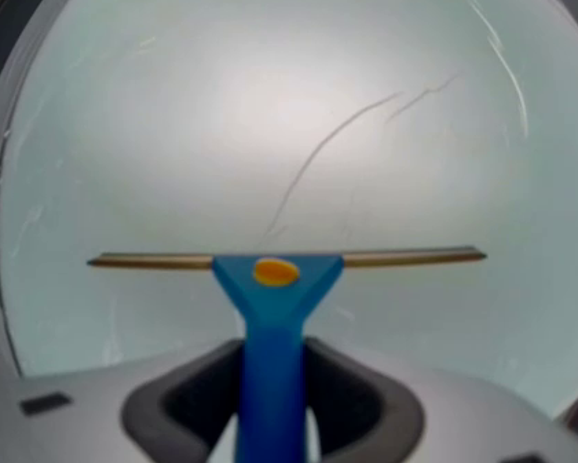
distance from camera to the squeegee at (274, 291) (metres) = 0.10
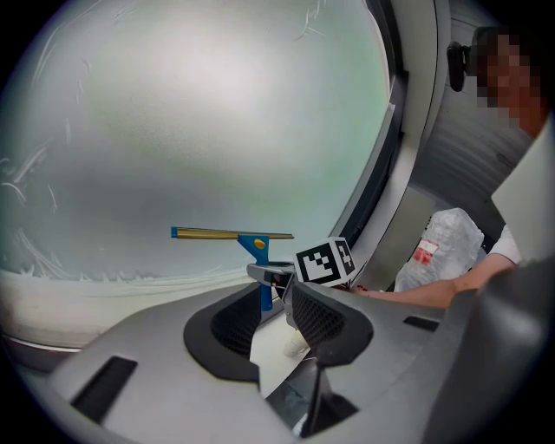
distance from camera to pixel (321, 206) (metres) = 0.52
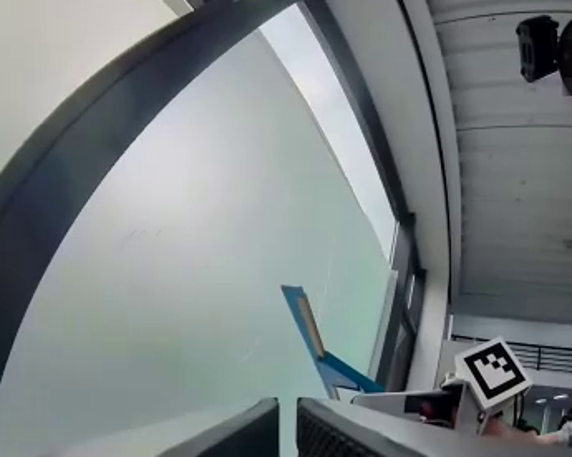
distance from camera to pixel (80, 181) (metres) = 0.28
